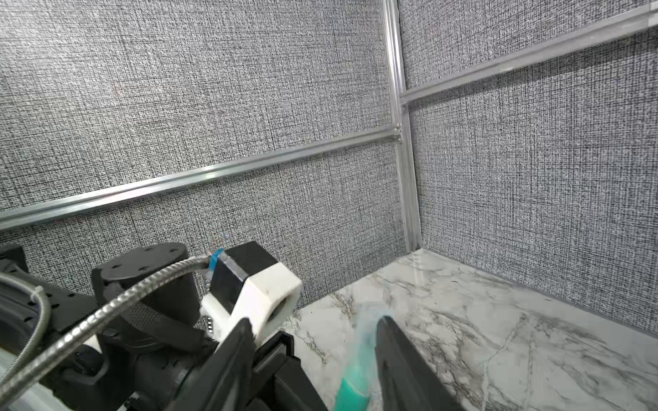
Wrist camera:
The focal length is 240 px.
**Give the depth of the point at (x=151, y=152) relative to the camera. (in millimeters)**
504 millimeters

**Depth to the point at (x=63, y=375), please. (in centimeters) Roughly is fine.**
18 centimeters

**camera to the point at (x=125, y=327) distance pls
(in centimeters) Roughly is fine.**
17 centimeters

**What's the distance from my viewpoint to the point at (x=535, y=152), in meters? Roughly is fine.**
0.54 meters

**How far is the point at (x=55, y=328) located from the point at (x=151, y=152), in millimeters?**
404 millimeters

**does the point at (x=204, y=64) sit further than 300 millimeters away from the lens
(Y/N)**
Y

